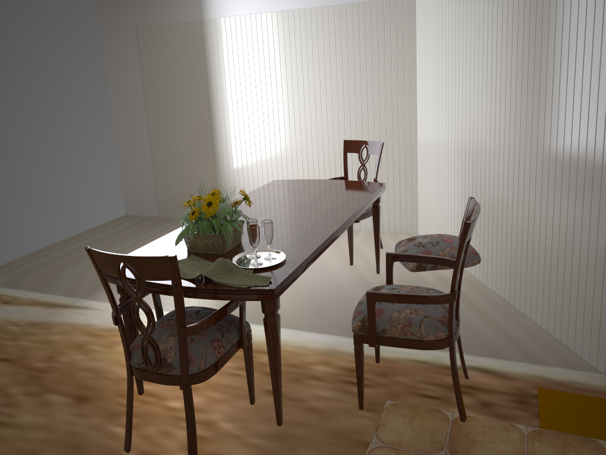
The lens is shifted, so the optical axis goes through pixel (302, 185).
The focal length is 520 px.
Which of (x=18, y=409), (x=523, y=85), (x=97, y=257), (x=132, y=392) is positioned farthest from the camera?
(x=523, y=85)

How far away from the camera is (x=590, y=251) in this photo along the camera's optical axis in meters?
2.43

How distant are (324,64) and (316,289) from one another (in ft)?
6.57

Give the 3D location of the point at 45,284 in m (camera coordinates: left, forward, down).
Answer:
(1.92, 3.91, 0.73)

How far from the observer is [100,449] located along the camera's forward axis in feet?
6.95

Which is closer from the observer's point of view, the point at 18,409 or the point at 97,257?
the point at 97,257

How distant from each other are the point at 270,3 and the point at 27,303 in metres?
3.05

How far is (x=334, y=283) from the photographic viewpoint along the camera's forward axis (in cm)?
361

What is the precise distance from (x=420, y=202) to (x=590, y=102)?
2.17 meters

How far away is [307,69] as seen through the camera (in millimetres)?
4579

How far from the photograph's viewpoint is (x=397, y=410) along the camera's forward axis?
7.33 feet

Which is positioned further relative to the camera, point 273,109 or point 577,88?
point 273,109

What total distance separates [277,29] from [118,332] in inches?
112

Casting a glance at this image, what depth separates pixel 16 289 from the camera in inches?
151

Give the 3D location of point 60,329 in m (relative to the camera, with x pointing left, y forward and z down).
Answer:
(1.47, 3.17, 0.87)

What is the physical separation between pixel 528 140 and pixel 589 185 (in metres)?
0.50

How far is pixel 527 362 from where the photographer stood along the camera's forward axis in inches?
100

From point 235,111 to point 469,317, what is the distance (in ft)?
9.48

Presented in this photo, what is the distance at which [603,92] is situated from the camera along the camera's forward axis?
2.25m

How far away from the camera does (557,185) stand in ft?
8.60

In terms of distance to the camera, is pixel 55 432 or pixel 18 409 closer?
pixel 55 432

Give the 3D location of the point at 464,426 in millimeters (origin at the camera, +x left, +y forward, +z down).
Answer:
(-652, 2116, 972)

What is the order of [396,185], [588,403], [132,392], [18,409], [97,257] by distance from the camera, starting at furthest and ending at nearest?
[396,185]
[18,409]
[588,403]
[132,392]
[97,257]
